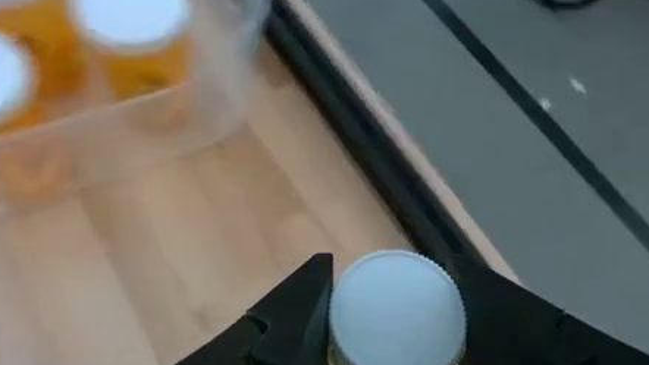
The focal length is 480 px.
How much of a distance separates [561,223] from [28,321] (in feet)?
3.903

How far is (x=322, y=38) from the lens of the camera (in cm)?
28.6

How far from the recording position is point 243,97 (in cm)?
26.0

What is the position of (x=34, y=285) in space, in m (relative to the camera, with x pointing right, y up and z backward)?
(-0.128, -0.046, -0.218)

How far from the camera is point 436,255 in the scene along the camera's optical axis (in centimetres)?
23.2

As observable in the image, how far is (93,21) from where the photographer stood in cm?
20.5

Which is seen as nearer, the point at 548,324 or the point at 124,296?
the point at 548,324

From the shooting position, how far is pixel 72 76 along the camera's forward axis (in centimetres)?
25.6

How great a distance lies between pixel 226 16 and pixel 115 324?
0.200 m

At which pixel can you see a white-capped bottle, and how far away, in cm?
[395,320], 8.6 cm

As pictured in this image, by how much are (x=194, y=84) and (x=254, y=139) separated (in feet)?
0.191

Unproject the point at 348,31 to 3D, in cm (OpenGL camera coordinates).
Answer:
(7.2, 43.8, -139.1)

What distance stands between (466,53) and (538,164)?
403 mm

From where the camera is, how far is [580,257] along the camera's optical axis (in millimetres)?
1115

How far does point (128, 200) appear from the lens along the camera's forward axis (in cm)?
24.3

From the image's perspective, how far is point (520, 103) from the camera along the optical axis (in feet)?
4.359

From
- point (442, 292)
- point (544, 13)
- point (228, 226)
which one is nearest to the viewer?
point (442, 292)

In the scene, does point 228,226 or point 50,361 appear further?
point 228,226
